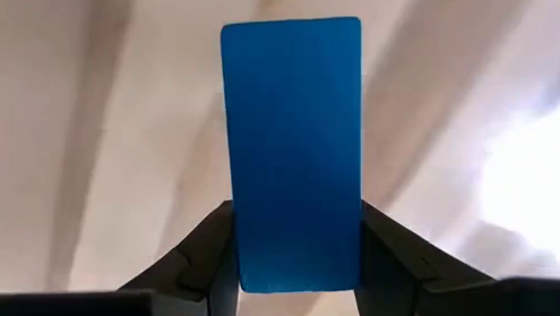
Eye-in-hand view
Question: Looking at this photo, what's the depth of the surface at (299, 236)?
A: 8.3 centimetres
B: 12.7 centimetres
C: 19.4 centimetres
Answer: A: 8.3 centimetres

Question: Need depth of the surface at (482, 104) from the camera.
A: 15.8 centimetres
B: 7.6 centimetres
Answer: A: 15.8 centimetres

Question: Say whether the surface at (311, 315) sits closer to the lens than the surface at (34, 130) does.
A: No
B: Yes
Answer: A: No

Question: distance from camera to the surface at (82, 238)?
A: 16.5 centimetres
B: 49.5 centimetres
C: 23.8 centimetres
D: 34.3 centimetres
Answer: A: 16.5 centimetres

